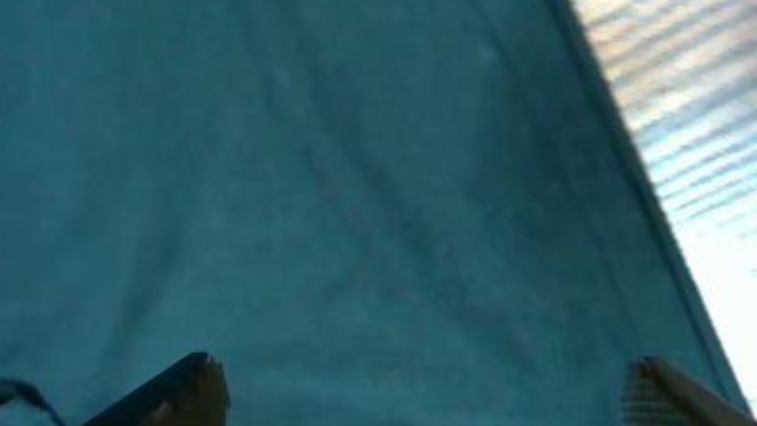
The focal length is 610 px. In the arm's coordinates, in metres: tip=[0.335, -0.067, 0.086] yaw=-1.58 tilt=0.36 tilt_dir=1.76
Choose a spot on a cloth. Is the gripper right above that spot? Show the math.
Cloth: pixel (225, 129)
Spot straight below the gripper: (538, 137)
Offset right in the image ≈ -0.110 m
Offset up in the image ≈ -0.017 m
Image right, in the arm's axes = (cos(yaw), sin(yaw)) = (cos(-1.58), sin(-1.58)) = (-0.009, -1.000)
Image up, in the arm's axes = (-sin(yaw), cos(yaw)) = (1.000, -0.009)
Move = offset right × image right + offset up × image up = -0.110 × (-0.009, -1.000) + (-0.017) × (1.000, -0.009) = (-0.016, 0.110) m
Target = tip + move = (0.335, -0.067) + (-0.016, 0.110) = (0.319, 0.043) m
Length of the move = √((-0.016)² + 0.110²) = 0.111 m
Lined up (within 0.02 m)? 0.111 ≥ 0.02, so no
